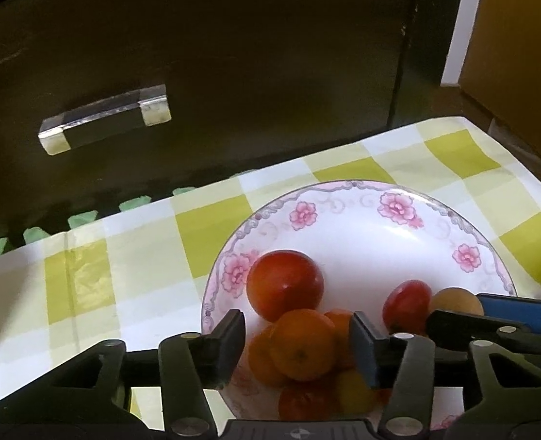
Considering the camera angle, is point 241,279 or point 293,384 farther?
point 241,279

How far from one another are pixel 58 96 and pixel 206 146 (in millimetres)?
116

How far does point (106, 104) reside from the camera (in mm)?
208

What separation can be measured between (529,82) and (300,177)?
2.079 feet

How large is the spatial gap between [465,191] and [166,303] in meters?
0.242

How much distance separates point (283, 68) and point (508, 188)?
0.210 meters

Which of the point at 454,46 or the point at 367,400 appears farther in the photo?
the point at 454,46

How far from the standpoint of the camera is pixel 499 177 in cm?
26.8

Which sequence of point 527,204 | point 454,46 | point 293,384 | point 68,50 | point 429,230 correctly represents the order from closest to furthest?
point 293,384 → point 68,50 → point 429,230 → point 527,204 → point 454,46

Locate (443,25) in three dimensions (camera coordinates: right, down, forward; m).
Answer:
(0.134, -0.158, 0.237)

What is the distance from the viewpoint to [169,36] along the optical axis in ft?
0.645

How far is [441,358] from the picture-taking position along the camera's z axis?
89 mm

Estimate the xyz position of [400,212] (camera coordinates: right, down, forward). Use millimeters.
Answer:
(87, -6, 233)

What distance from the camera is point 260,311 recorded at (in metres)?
0.189

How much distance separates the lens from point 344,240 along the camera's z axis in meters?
0.235

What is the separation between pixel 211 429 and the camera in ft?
0.200

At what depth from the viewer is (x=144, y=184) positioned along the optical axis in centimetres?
27.0

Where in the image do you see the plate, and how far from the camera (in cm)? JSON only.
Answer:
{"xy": [402, 228], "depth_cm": 23.4}
